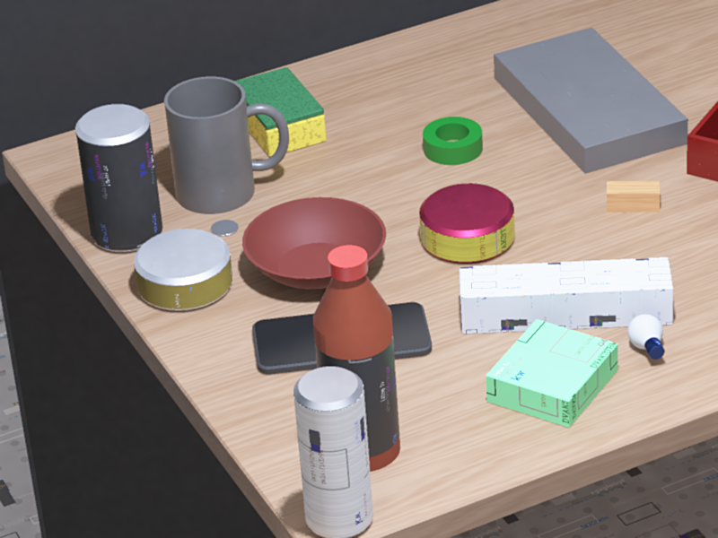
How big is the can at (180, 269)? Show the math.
Physical span ~ 8.3 cm
Opposite edges: (136, 275), (230, 264)
Span in the image = sqrt((230 - 136)**2 + (275 - 264)**2) = 95 px
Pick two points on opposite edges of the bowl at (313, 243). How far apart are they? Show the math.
Physical span ~ 12.5 cm
Opposite edges: (242, 243), (383, 243)
Span in the image = 383 - 242 = 141 px
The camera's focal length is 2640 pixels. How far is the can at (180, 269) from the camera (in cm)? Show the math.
Depth = focal length * physical span / span in the image = 2640 * 8.3 / 95 = 230.7 cm
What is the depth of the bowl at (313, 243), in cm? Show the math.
Depth = focal length * physical span / span in the image = 2640 * 12.5 / 141 = 234.0 cm
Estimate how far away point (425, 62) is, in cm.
263.1
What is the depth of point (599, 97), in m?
2.500
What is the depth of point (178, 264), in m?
2.304
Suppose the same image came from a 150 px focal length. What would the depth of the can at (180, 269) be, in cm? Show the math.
Depth = focal length * physical span / span in the image = 150 * 8.3 / 95 = 13.1 cm
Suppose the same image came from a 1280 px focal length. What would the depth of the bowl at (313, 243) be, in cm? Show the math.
Depth = focal length * physical span / span in the image = 1280 * 12.5 / 141 = 113.5 cm
